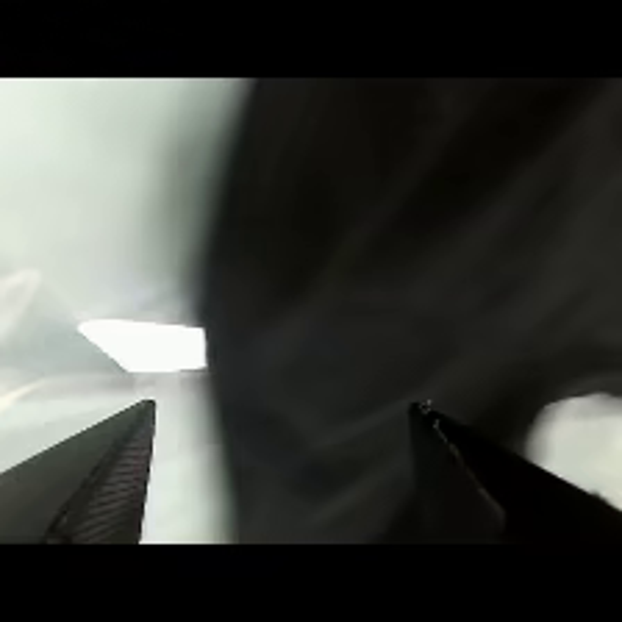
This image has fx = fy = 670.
The z-distance from the camera to pixel (x=31, y=101) is 4.8 in.
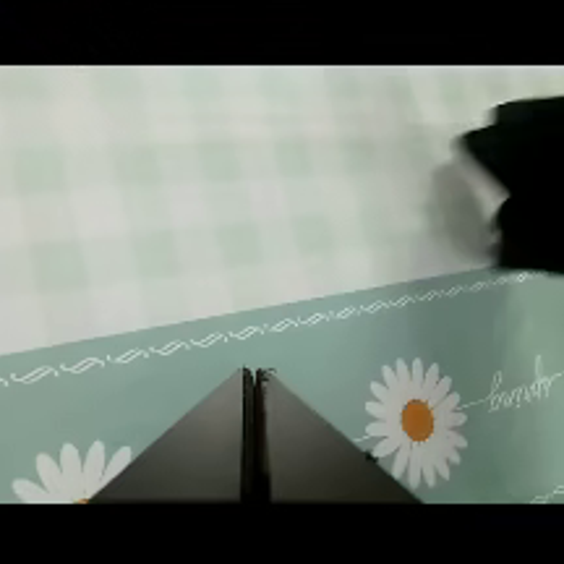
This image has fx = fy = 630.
The z-distance from the camera to pixel (x=369, y=296) is 23.3 in.
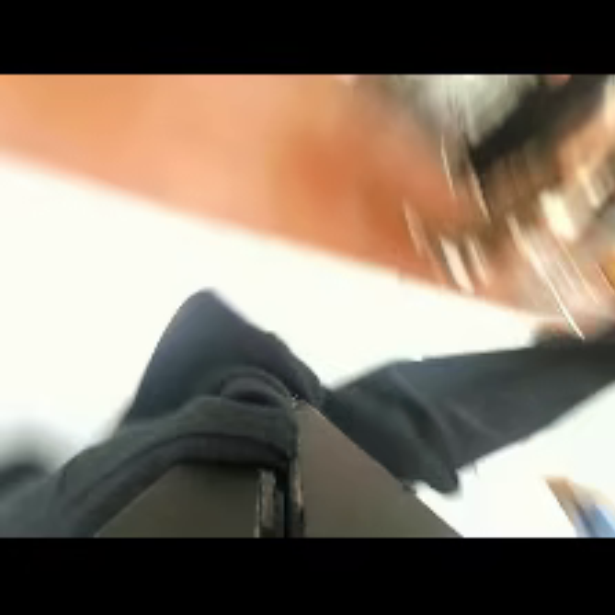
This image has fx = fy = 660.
The z-distance from the camera to pixel (x=75, y=296) is 27.6 in.
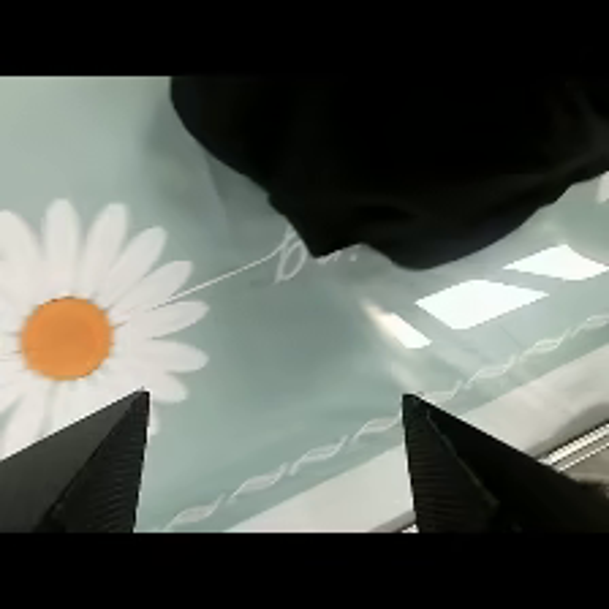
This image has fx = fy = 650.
The z-distance from the camera to pixel (x=202, y=409) is 12.2 in.
